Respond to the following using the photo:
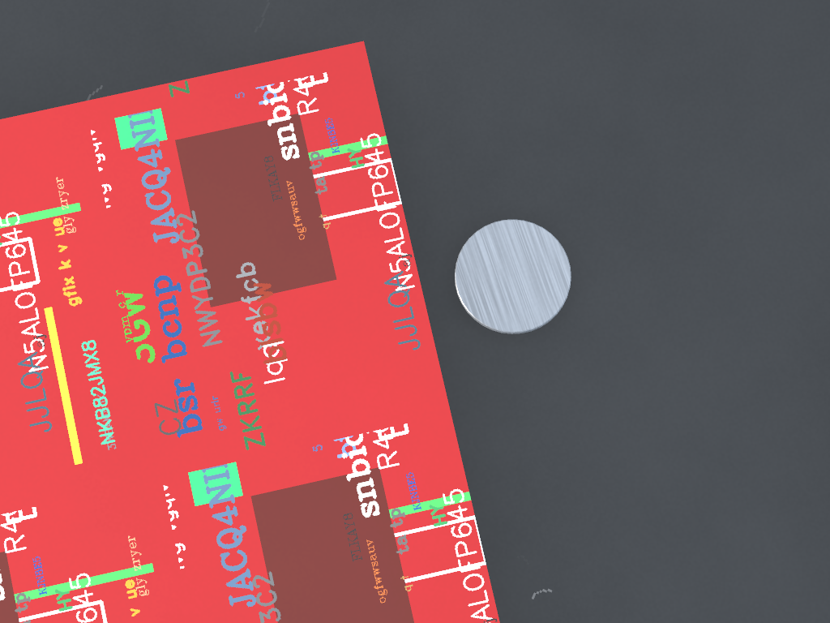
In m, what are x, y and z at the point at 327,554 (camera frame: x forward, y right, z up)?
(0.484, -0.018, -0.051)

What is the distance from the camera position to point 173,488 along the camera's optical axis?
19.18 inches

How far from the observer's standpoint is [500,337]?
1.682 ft

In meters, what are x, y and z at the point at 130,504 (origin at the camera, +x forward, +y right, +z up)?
(0.486, -0.060, -0.040)

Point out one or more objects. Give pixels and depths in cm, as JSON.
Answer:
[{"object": "coin", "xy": [512, 277], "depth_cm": 51.4}]

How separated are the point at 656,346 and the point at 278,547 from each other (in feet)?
0.31

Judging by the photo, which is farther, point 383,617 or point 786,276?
point 786,276

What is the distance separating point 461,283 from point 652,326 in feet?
0.14

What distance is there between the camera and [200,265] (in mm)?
498

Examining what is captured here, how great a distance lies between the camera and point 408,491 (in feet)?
1.60

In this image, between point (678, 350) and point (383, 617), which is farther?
point (678, 350)

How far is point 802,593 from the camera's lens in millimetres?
500

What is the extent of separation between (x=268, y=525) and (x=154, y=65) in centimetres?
11.2

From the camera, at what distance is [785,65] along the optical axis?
20.74 inches

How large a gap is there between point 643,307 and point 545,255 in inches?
0.97

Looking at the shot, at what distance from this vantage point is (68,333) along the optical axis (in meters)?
0.49

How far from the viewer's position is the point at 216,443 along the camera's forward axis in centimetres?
48.9
